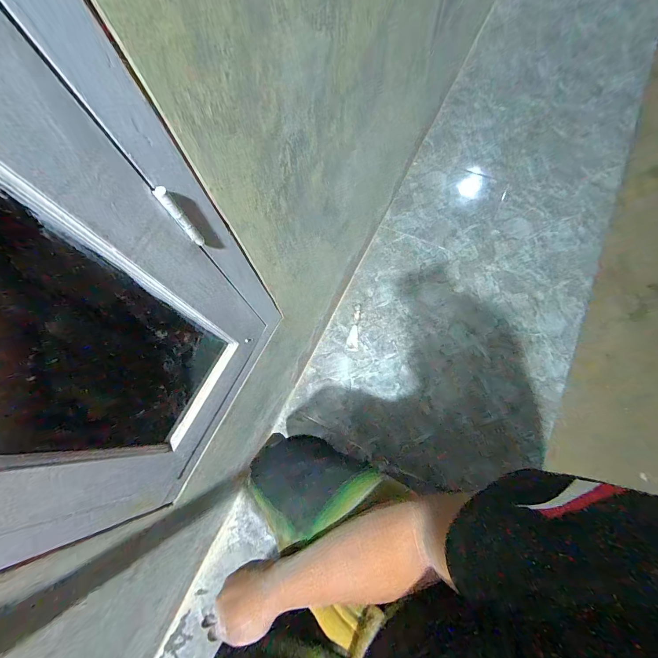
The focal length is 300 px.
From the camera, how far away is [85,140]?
0.212 meters

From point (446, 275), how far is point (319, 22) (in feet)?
2.982

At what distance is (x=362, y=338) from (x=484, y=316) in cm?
44.6

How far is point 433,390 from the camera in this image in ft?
3.314

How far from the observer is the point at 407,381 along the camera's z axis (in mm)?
1024

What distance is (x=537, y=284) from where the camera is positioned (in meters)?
1.121

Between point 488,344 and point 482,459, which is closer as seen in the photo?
point 482,459

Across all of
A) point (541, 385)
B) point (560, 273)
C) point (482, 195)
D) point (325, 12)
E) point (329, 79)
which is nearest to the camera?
point (325, 12)

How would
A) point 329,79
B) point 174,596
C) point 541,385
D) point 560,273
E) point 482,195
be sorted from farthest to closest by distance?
1. point 482,195
2. point 560,273
3. point 541,385
4. point 174,596
5. point 329,79

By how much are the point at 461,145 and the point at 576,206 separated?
1.896ft

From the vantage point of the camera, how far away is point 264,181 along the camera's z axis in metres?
0.415

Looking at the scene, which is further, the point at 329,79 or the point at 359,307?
the point at 359,307

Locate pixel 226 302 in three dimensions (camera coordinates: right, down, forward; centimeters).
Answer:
(-15.6, -4.0, 45.5)

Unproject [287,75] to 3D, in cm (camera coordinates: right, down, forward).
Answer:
(-5.1, -31.3, 37.0)

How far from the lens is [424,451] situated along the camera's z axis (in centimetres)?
94.9

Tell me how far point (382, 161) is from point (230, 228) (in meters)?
0.713

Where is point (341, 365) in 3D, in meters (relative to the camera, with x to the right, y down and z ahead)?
(0.045, 0.133, 1.067)

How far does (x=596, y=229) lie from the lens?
1.210m

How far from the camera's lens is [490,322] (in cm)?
107.1

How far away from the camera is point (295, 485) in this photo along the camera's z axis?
44.1cm

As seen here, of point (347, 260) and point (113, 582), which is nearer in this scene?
point (113, 582)

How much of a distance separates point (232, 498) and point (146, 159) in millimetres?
990

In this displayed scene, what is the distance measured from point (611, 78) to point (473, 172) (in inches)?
35.90
